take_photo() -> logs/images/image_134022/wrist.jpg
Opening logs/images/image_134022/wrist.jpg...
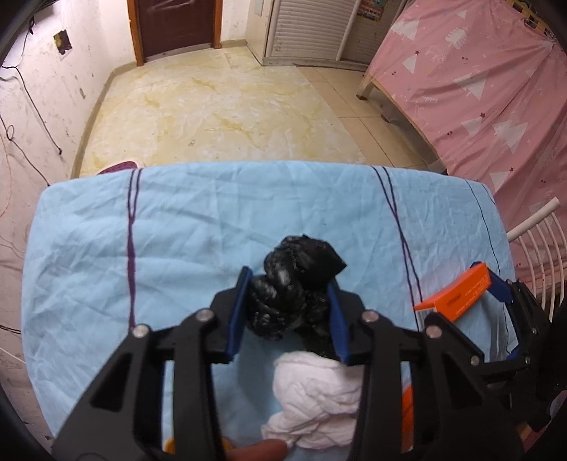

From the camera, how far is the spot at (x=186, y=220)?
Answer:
13.3cm
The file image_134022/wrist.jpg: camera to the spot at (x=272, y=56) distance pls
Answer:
149.1cm
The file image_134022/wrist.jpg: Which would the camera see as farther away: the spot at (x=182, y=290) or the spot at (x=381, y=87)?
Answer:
The spot at (x=381, y=87)
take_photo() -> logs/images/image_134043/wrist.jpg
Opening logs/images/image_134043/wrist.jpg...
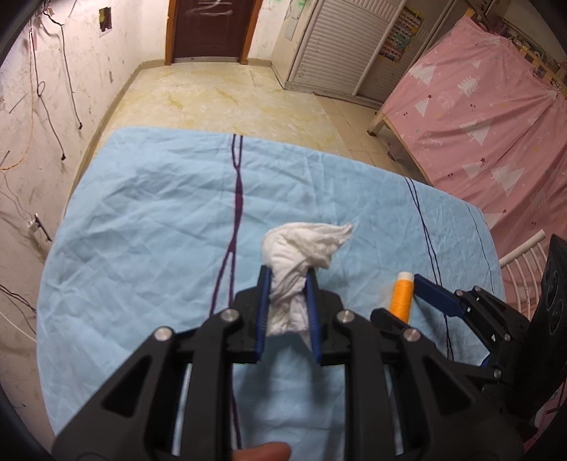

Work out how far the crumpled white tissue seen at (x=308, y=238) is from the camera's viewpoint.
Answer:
11.7cm
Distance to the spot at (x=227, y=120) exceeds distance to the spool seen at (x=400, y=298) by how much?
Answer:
118.3cm
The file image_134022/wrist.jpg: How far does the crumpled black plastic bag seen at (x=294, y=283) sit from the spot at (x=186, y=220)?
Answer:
8.3cm
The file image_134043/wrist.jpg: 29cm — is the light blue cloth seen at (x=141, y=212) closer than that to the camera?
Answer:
Yes
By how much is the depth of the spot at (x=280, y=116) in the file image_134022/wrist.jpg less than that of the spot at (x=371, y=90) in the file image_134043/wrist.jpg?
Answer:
67.9cm
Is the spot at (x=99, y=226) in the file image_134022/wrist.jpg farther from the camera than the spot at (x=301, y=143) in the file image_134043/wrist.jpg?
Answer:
No
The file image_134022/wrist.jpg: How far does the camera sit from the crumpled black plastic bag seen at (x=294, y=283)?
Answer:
9.7cm
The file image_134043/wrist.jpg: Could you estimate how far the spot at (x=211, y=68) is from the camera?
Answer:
167.6cm
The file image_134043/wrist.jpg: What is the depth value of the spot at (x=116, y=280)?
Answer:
10.5cm
